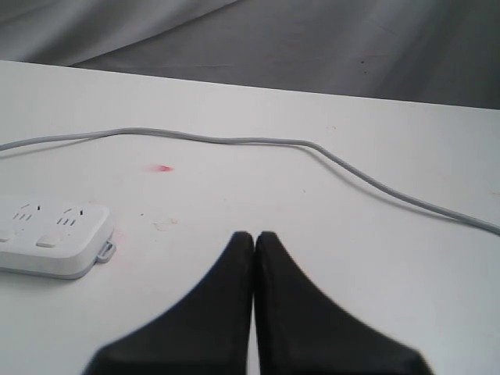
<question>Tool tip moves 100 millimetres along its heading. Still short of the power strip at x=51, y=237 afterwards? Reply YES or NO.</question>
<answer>YES.</answer>
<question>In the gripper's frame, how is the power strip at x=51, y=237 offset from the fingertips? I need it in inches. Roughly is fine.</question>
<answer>7 to the left, then 4 down, then 8 forward</answer>
